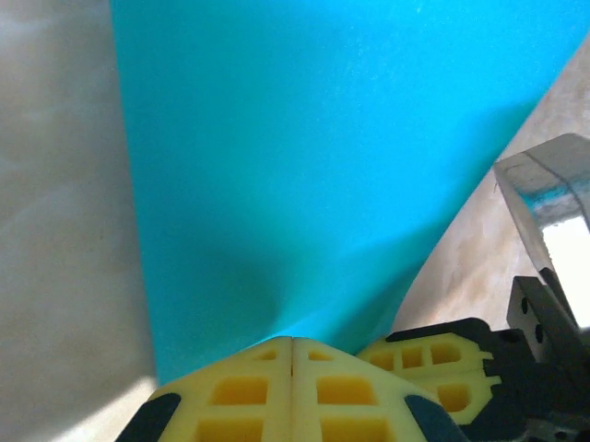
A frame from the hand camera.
The spot at column 324, row 296 vs the paper at column 313, row 166, which is nearer the lens? The paper at column 313, row 166.
Which one is deeper in the image, the spot at column 510, row 273 or the spot at column 309, row 182? The spot at column 510, row 273.
Find the depth of the spot at column 398, row 216. Approx. 12.3 centimeters.
Could you tell me how far apart the spot at column 510, row 231 and the spot at column 267, row 249 really are? Approx. 22.1 centimeters.
Depth check: which is nearer the camera, the spot at column 311, row 364 or the spot at column 510, row 231? The spot at column 311, row 364.
